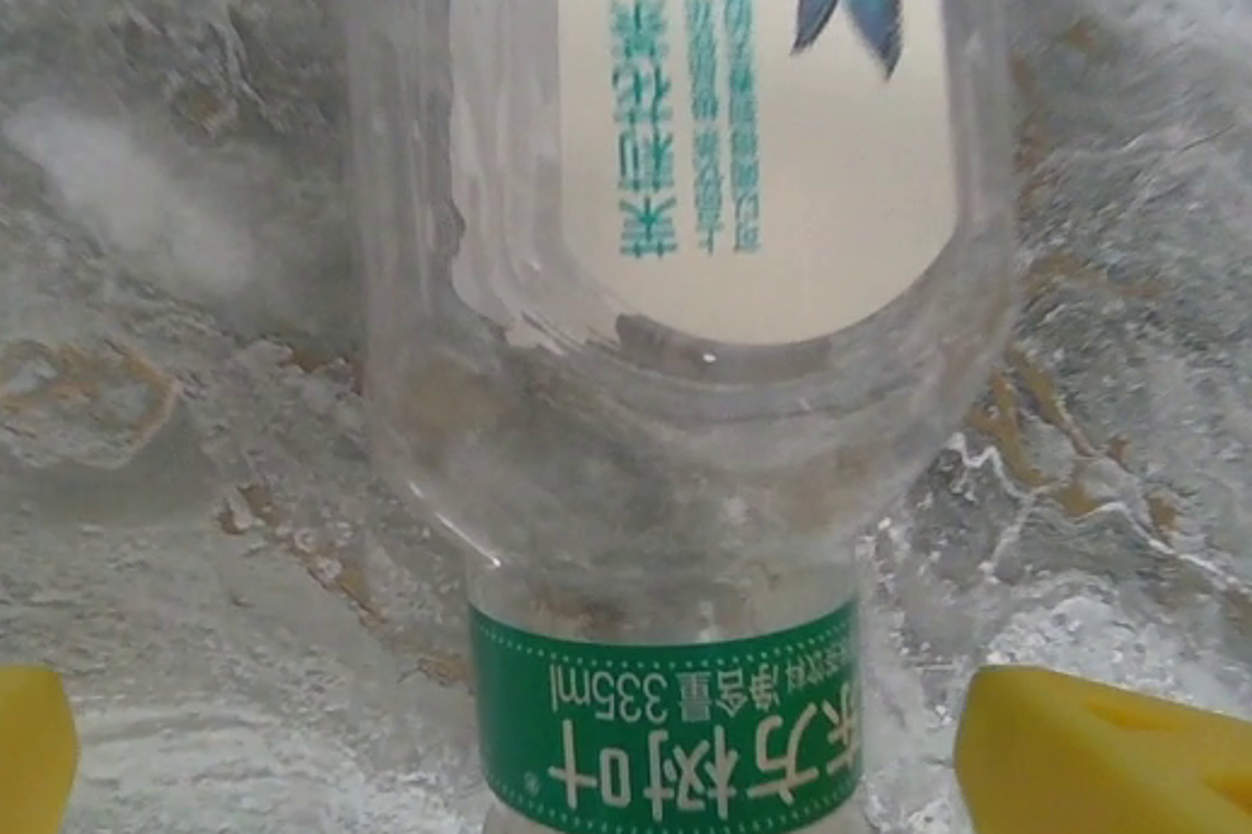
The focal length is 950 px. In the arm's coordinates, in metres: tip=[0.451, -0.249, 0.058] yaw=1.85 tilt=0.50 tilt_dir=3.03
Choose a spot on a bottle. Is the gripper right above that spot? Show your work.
Bottle: pixel (677, 90)
Where the gripper would land: (513, 720)
Offset right in the image ≈ 0.006 m
Offset up in the image ≈ 0.054 m
Image right, in the arm's axes = (cos(yaw), sin(yaw)) = (cos(1.85), sin(1.85)) = (-0.276, 0.961)
Image up, in the arm's axes = (-sin(yaw), cos(yaw)) = (-0.961, -0.276)
Move = offset right · image right + offset up · image up = 0.006 · (-0.276, 0.961) + 0.054 · (-0.961, -0.276) = (-0.054, -0.009) m
New position = tip + move = (0.451, -0.249) + (-0.054, -0.009) = (0.397, -0.258) m
Length of the move = √((-0.054)² + (-0.009)²) = 0.055 m
Lined up (within 0.02 m)? 0.055 ≥ 0.02, so no
